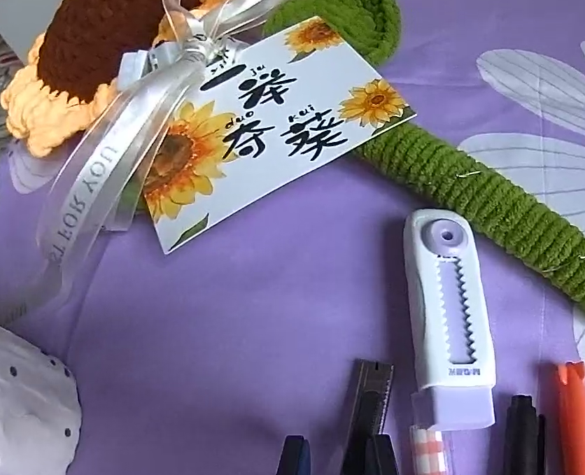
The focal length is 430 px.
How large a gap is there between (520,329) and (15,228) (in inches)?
11.24

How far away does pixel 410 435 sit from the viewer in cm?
11.9

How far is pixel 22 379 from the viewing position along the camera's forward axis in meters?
0.13

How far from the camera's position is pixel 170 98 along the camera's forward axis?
0.17 meters

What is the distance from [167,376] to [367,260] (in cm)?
8.8

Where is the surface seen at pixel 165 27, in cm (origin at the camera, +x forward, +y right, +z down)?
(20.7, -6.9, -11.6)

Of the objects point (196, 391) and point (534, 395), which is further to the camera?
point (196, 391)

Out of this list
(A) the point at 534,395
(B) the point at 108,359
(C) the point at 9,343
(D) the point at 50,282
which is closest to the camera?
(A) the point at 534,395

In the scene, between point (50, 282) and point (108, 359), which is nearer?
point (108, 359)

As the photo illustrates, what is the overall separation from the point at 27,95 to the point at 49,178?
0.06 metres

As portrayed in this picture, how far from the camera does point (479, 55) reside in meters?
0.21

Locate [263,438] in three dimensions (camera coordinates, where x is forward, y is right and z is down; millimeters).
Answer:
(134, -11, 67)

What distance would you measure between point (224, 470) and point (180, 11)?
196mm

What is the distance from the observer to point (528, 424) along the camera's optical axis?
0.11m

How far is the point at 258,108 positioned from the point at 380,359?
11.2cm

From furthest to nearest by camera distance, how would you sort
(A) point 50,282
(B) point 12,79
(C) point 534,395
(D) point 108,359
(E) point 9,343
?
(B) point 12,79
(A) point 50,282
(D) point 108,359
(E) point 9,343
(C) point 534,395

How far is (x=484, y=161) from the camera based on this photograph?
17.2cm

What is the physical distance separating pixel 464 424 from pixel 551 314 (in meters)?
0.06

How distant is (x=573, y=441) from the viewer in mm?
99

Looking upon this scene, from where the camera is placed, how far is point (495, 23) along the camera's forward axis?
0.23 m

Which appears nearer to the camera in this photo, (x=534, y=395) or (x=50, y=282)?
(x=534, y=395)

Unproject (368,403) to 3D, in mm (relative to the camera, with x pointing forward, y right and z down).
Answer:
(126, 23, 51)

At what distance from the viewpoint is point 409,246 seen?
14.2cm
